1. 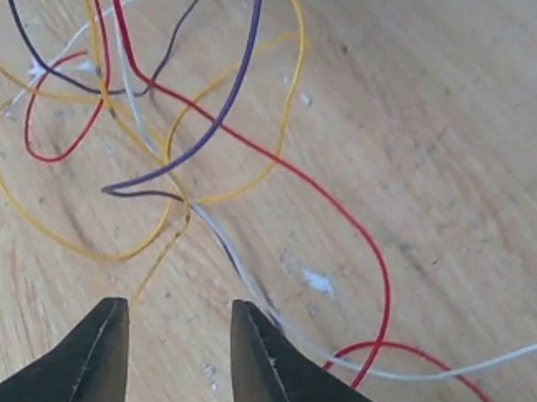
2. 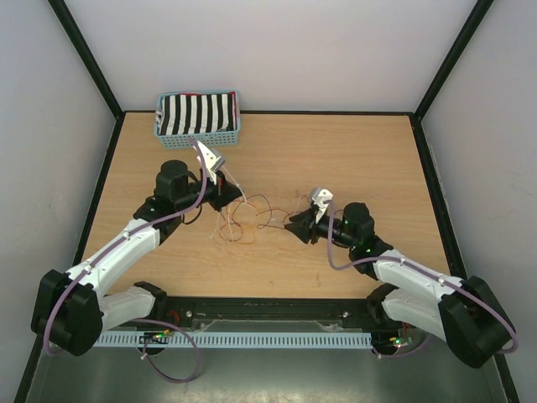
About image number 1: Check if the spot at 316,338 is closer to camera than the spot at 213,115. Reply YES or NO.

YES

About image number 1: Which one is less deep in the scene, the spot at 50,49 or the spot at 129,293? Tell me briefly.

The spot at 129,293 is in front.

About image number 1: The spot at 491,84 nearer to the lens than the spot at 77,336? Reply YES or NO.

NO

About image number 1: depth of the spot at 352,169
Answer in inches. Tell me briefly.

12.9 inches, roughly.

